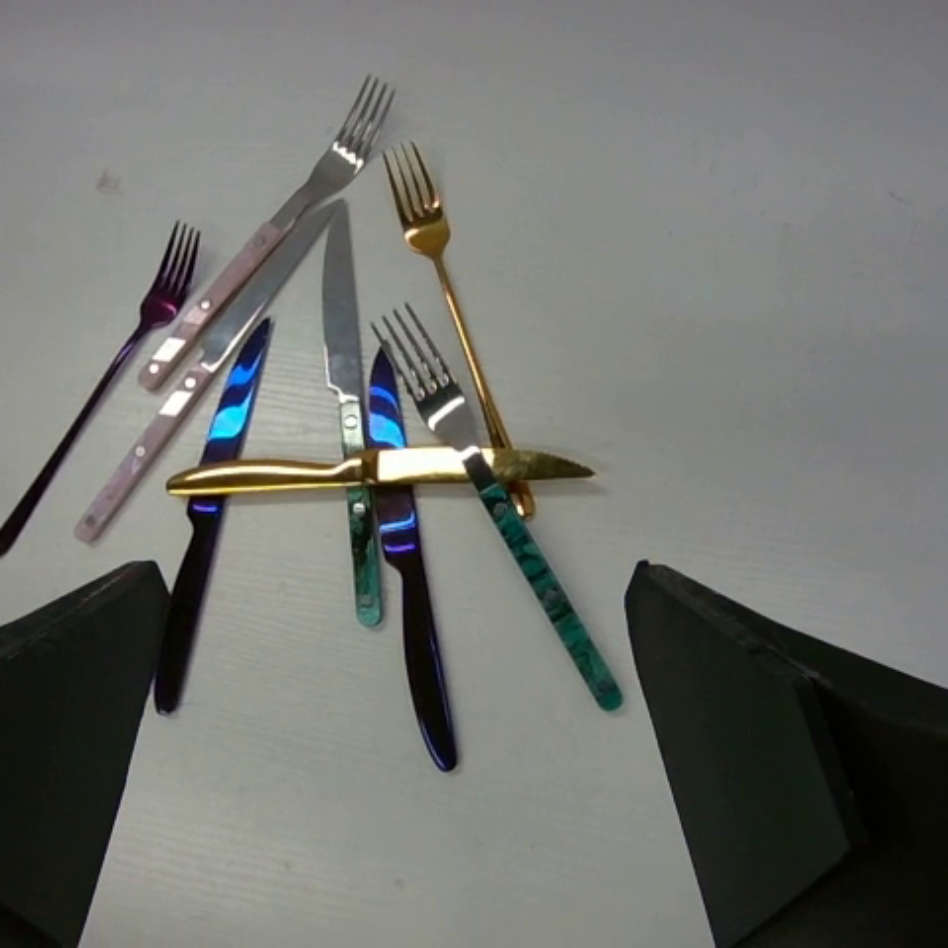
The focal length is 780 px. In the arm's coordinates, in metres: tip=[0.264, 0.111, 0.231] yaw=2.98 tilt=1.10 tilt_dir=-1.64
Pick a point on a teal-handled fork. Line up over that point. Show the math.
Teal-handled fork: pixel (536, 575)
Where the gripper would land: (484, 626)
Offset right in the picture ~ 0.026 m
Offset up in the picture ~ 0.022 m
Picture right, in the arm's axes = (cos(yaw), sin(yaw)) = (cos(2.98), sin(2.98)) = (-0.987, 0.161)
Picture up, in the arm's axes = (-sin(yaw), cos(yaw)) = (-0.161, -0.987)
Move = offset right * picture right + offset up * picture up = 0.026 * (-0.987, 0.161) + 0.022 * (-0.161, -0.987) = (-0.029, -0.018) m
Target = tip + move = (0.264, 0.111) + (-0.029, -0.018) = (0.235, 0.093) m
Length of the move = sqrt((-0.029)**2 + (-0.018)**2) = 0.034 m
Already lined up (within 0.02 m)? 0.034 >= 0.02, so no
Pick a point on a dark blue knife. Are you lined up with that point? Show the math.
Dark blue knife: pixel (409, 591)
Where the gripper would land: (484, 626)
Offset right in the picture ~ -0.035 m
Offset up in the picture ~ 0.017 m
Picture right, in the arm's axes = (cos(yaw), sin(yaw)) = (cos(2.98), sin(2.98)) = (-0.987, 0.161)
Picture up, in the arm's axes = (-sin(yaw), cos(yaw)) = (-0.161, -0.987)
Move = offset right * picture right + offset up * picture up = -0.035 * (-0.987, 0.161) + 0.017 * (-0.161, -0.987) = (0.032, -0.022) m
Target = tip + move = (0.264, 0.111) + (0.032, -0.022) = (0.296, 0.089) m
Length of the move = sqrt(0.032**2 + (-0.022)**2) = 0.039 m
Lined up (within 0.02 m)? 0.039 >= 0.02, so no
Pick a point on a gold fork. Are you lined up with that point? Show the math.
Gold fork: pixel (447, 299)
Where the gripper would land: (484, 626)
Offset right in the picture ~ -0.013 m
Offset up in the picture ~ 0.169 m
Picture right, in the arm's axes = (cos(yaw), sin(yaw)) = (cos(2.98), sin(2.98)) = (-0.987, 0.161)
Picture up, in the arm's axes = (-sin(yaw), cos(yaw)) = (-0.161, -0.987)
Move = offset right * picture right + offset up * picture up = -0.013 * (-0.987, 0.161) + 0.169 * (-0.161, -0.987) = (-0.014, -0.169) m
Target = tip + move = (0.264, 0.111) + (-0.014, -0.169) = (0.250, -0.058) m
Length of the move = sqrt((-0.014)**2 + (-0.169)**2) = 0.170 m
Lined up (within 0.02 m)? 0.170 >= 0.02, so no
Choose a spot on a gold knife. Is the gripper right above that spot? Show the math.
Gold knife: pixel (376, 467)
Where the gripper would land: (484, 626)
Offset right in the picture ~ -0.050 m
Offset up in the picture ~ 0.079 m
Picture right, in the arm's axes = (cos(yaw), sin(yaw)) = (cos(2.98), sin(2.98)) = (-0.987, 0.161)
Picture up, in the arm's axes = (-sin(yaw), cos(yaw)) = (-0.161, -0.987)
Move = offset right * picture right + offset up * picture up = -0.050 * (-0.987, 0.161) + 0.079 * (-0.161, -0.987) = (0.037, -0.086) m
Target = tip + move = (0.264, 0.111) + (0.037, -0.086) = (0.301, 0.025) m
Length of the move = sqrt(0.037**2 + (-0.086)**2) = 0.094 m
Lined up (within 0.02 m)? 0.094 >= 0.02, so no
